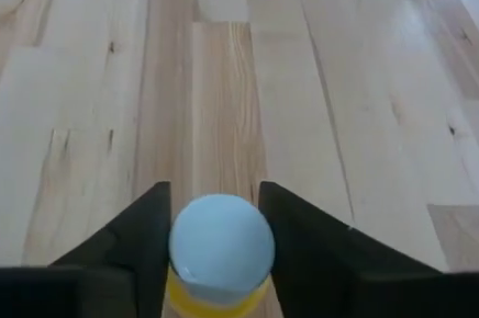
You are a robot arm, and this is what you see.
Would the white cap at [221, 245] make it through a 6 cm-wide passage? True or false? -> true
